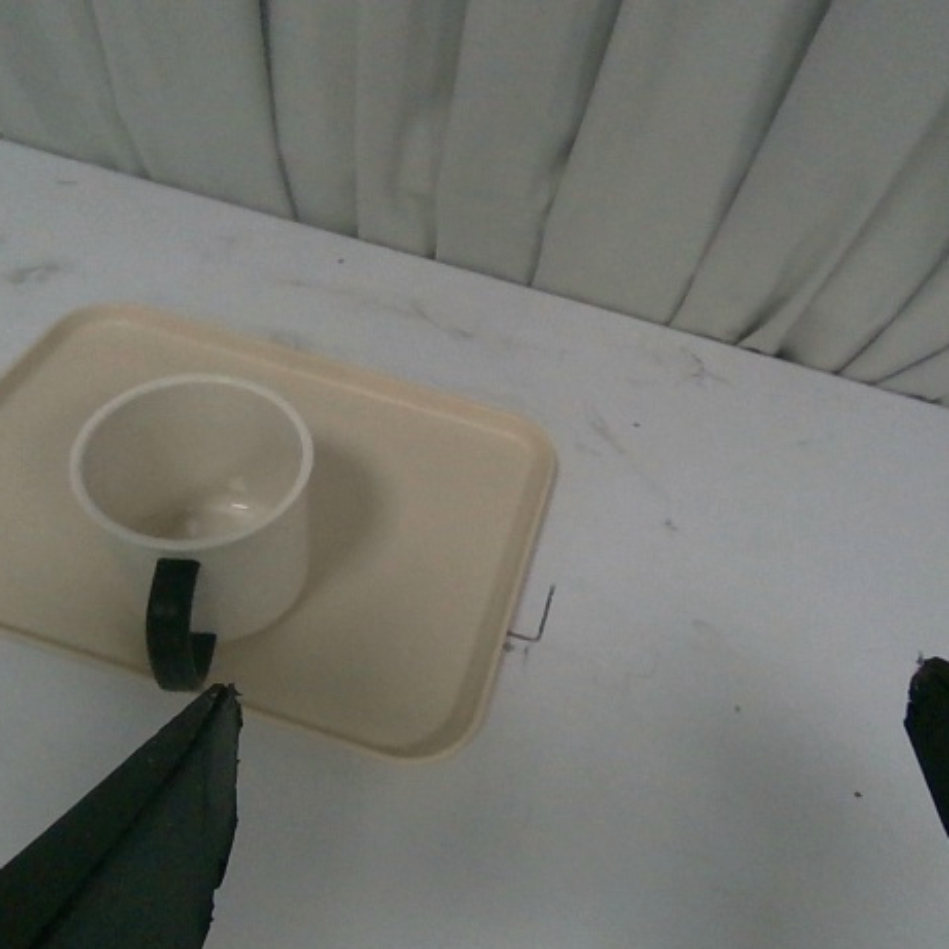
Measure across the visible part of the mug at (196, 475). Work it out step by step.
Physical size ≈ 11.5 cm
Edge pixels: (155, 381), (263, 626)
Size in the image = sqrt((263 - 155)^2 + (626 - 381)^2) = 268 px
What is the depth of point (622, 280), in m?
0.551
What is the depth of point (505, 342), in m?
0.543
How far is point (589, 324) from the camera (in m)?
0.568
